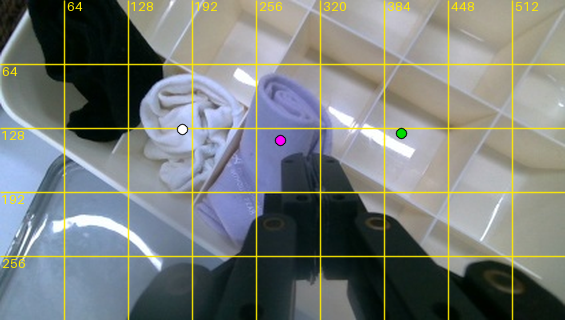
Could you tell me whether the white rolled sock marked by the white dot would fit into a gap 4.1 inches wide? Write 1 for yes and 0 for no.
1
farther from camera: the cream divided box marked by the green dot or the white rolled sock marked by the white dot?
The cream divided box.
